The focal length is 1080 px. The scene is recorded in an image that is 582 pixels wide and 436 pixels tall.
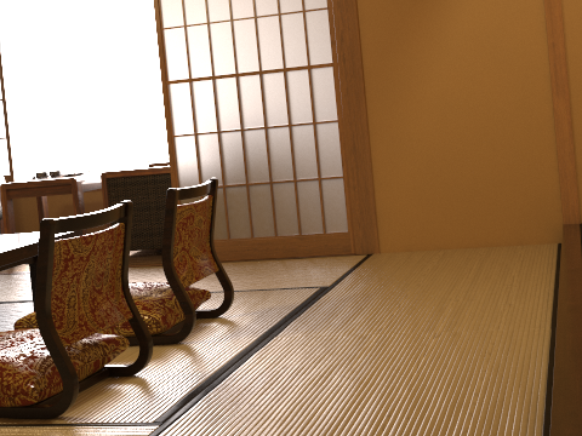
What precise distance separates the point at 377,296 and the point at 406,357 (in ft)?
3.59

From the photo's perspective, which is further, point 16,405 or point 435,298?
point 435,298

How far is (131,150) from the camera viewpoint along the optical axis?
14244 millimetres

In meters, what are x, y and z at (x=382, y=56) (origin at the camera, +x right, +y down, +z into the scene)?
(0.47, -0.83, 5.50)

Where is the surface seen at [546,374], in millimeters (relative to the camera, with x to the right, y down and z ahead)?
(681, 418, 2942)

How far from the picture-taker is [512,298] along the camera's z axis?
4075 mm

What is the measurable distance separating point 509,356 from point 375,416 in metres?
0.65

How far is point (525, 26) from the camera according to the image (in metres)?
5.30

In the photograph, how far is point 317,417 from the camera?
8.97 ft

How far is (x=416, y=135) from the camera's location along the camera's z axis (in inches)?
217

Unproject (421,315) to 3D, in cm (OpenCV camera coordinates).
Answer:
(46, 35, 390)

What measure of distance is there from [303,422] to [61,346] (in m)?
0.70

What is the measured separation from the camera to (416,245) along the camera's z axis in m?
5.57

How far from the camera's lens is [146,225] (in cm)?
631

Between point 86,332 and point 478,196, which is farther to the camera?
point 478,196

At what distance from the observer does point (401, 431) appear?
2552 mm

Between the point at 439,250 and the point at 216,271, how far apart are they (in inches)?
68.3

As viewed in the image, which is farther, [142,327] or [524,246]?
[524,246]

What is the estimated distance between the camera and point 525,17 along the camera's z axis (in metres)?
5.30

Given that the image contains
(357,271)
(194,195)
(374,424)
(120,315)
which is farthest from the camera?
(357,271)

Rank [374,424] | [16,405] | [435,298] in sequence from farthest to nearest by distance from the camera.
[435,298] > [16,405] > [374,424]

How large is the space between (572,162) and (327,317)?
75.4 inches

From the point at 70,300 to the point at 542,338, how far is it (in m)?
1.44
